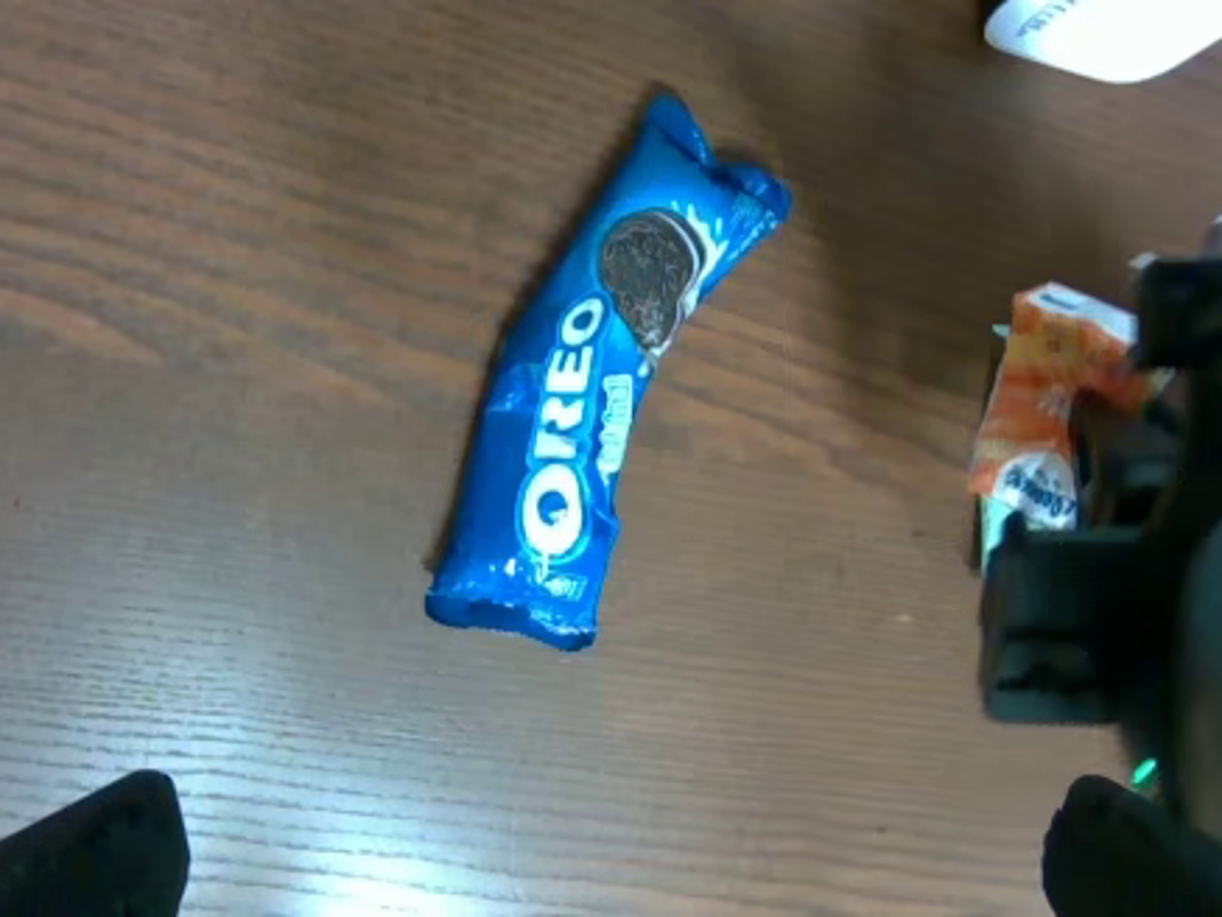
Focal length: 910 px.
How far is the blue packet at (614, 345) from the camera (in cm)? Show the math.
Real size ≈ 18.5 cm
Opposite edges: (487, 627), (706, 144)
Apparent size = √((706 - 487)² + (627 - 144)²) = 530 px
Depth = focal length · real size / apparent size = 910 · 18.5 / 530 = 31.8 cm
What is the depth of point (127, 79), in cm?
28.1
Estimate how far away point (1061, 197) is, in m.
0.381
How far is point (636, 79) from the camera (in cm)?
32.6
